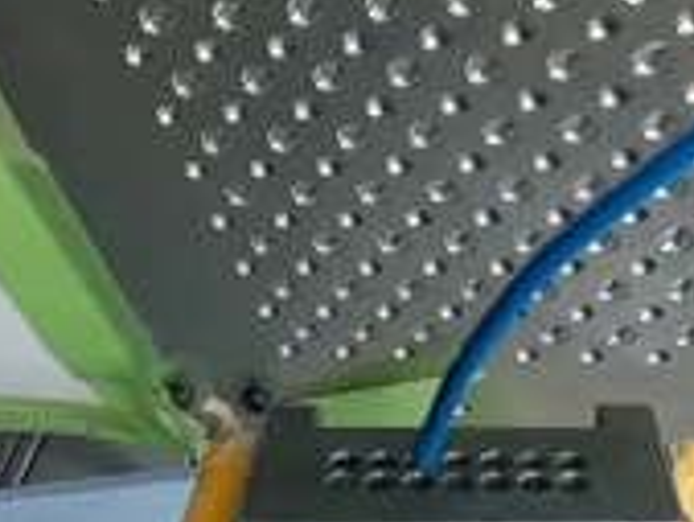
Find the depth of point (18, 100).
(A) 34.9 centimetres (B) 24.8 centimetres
(A)
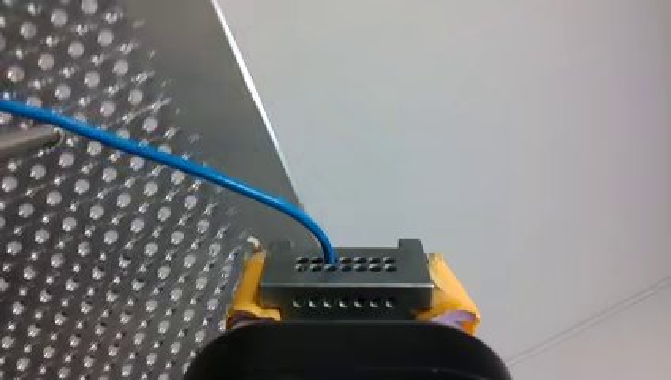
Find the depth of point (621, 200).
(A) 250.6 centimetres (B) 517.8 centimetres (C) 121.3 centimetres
(C)
